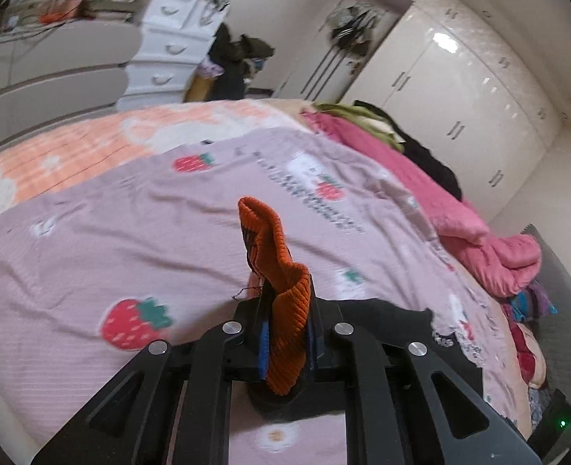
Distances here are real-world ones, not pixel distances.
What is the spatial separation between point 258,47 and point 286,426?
89.29 inches

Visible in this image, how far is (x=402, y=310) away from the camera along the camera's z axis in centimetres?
37.1

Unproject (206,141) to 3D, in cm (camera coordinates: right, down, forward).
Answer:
(-15.0, -17.2, 41.7)

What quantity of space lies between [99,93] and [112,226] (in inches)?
37.18

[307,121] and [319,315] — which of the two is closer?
[319,315]

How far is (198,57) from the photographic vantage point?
105.8 centimetres

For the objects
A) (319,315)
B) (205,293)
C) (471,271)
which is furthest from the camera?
(471,271)

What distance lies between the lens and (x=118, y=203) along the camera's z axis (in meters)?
0.227

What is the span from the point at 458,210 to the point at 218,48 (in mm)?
1626

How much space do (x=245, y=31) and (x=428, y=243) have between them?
2193mm

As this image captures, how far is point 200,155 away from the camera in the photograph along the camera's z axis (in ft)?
1.143

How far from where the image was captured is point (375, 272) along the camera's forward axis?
0.416 metres

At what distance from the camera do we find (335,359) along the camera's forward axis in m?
0.066

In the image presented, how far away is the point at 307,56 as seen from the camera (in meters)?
2.589

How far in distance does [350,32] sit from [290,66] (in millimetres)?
971

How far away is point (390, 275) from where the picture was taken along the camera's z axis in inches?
17.06

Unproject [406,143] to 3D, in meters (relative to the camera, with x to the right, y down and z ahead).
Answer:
(0.609, -0.443, 1.040)

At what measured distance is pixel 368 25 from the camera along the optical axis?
79.29 inches

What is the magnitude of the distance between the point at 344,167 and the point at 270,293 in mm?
600

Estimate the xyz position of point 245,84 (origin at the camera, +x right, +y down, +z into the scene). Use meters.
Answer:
(-0.289, -1.054, 1.465)

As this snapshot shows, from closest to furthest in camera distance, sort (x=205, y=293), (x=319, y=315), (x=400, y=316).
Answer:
(x=319, y=315) → (x=205, y=293) → (x=400, y=316)

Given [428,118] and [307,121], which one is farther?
[428,118]
